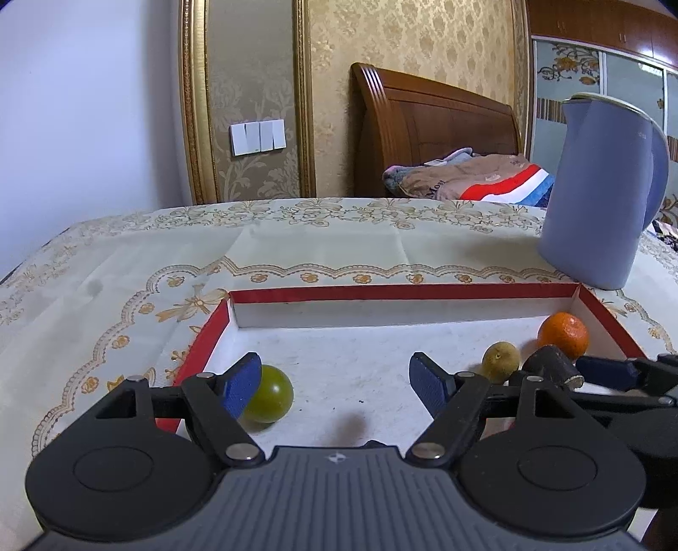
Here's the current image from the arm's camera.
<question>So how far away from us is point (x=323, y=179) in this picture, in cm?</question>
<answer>110.1</answer>
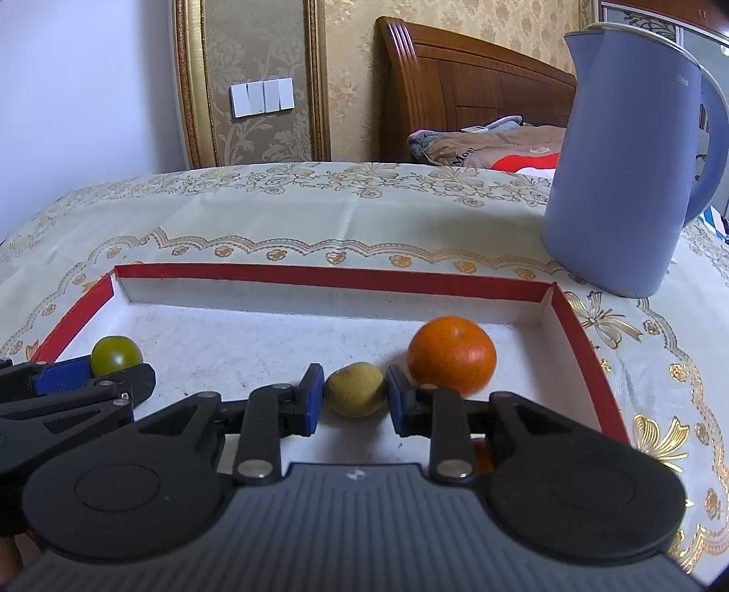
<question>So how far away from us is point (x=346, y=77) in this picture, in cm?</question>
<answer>92.7</answer>
